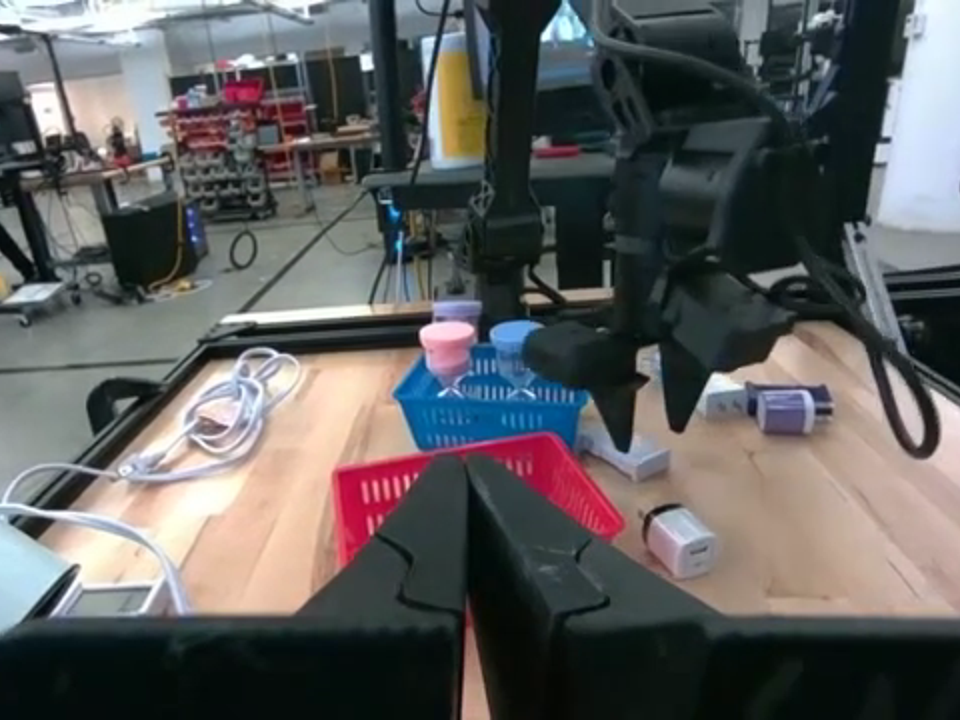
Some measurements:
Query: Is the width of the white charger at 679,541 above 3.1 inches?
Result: no
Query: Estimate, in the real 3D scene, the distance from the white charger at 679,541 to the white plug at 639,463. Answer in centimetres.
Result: about 10 centimetres
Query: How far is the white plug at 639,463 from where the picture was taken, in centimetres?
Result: about 47 centimetres
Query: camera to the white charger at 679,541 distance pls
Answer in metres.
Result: about 0.37 metres
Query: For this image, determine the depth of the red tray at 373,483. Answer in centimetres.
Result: about 43 centimetres
